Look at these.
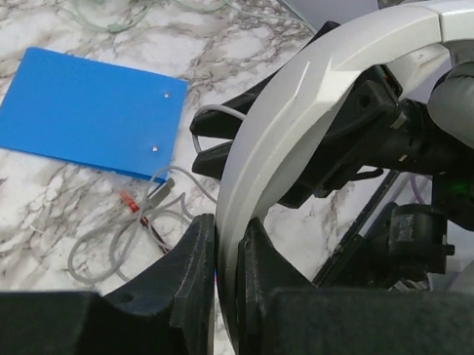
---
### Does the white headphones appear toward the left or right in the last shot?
right

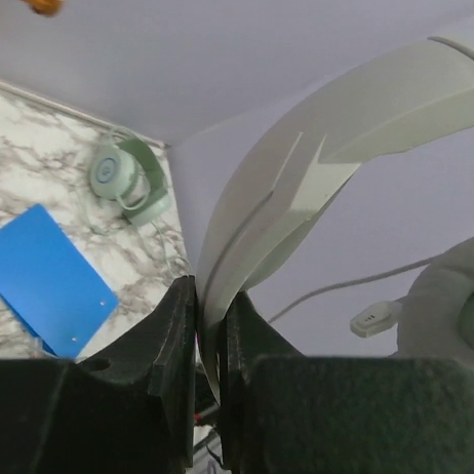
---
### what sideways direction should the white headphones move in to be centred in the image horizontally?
left

